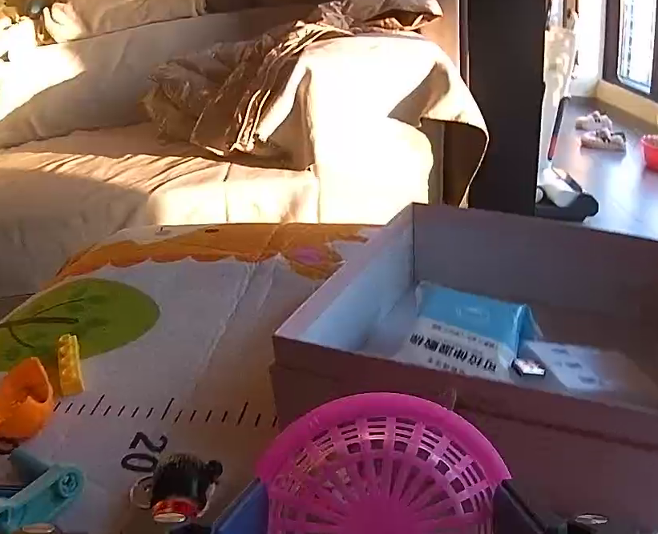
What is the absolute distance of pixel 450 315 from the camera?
325 mm

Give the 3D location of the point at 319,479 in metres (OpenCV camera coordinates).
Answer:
(-0.003, 0.049, 0.133)

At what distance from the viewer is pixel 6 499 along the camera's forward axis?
0.782 feet

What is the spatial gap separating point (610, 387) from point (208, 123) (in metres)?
0.974

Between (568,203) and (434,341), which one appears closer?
(434,341)

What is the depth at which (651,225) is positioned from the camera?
1.937m

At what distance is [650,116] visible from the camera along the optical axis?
3139 mm

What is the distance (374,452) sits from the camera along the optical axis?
0.437 ft

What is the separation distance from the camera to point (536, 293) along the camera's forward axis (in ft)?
1.348

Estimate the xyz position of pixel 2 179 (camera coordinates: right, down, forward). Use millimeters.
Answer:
(-759, -224, 1234)

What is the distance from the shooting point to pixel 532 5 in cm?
139.0

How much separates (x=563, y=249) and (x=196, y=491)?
0.284 metres

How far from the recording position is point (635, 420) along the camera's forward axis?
0.693ft

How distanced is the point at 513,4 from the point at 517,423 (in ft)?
4.658

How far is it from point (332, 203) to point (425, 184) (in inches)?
6.72

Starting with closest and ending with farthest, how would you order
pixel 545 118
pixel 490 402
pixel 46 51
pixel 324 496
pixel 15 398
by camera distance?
1. pixel 324 496
2. pixel 490 402
3. pixel 15 398
4. pixel 46 51
5. pixel 545 118

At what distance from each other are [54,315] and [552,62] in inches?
62.86

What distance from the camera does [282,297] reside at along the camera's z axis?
462 millimetres

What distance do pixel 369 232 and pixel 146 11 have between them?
1.298 m

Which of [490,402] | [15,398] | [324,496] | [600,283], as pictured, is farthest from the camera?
[600,283]

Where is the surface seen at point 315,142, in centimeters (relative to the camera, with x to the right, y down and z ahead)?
(-2.5, -21.4, 101.4)

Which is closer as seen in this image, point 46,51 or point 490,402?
point 490,402

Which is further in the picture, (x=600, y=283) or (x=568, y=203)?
(x=568, y=203)
